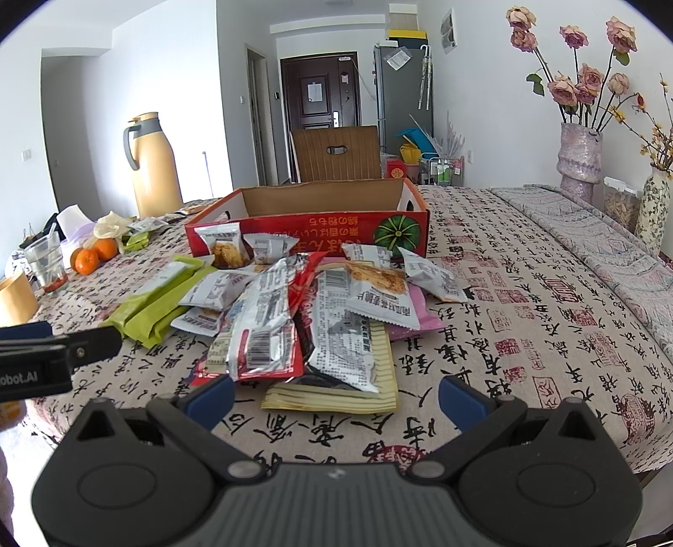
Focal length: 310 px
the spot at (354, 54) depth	3.60 metres
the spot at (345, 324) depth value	0.25 metres
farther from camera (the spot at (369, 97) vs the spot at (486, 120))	the spot at (369, 97)
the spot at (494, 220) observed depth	0.53 metres
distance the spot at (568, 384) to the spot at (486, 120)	1.77 metres
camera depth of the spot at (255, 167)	3.35 metres
